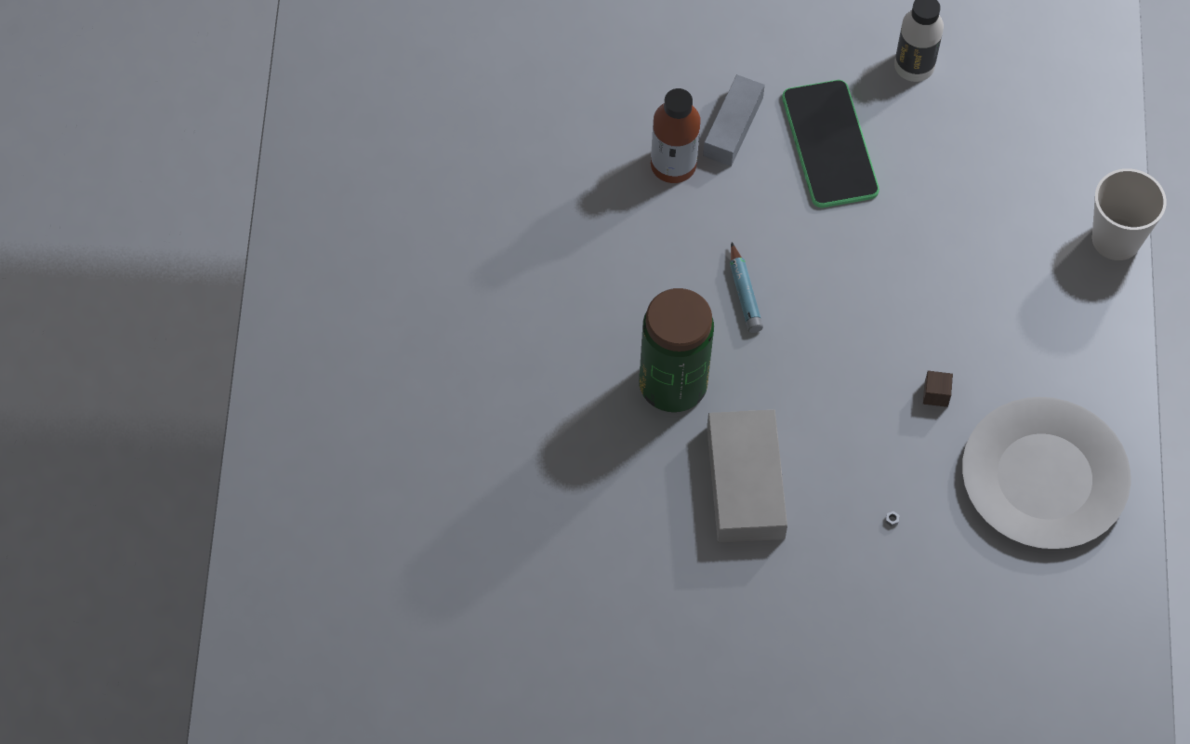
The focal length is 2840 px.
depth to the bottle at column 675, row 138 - 3.02 m
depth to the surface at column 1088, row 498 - 2.92 m
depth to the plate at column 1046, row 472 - 2.94 m
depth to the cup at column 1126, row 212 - 3.07 m
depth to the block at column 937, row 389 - 2.96 m
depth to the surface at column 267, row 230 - 3.06 m
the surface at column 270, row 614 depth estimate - 2.85 m
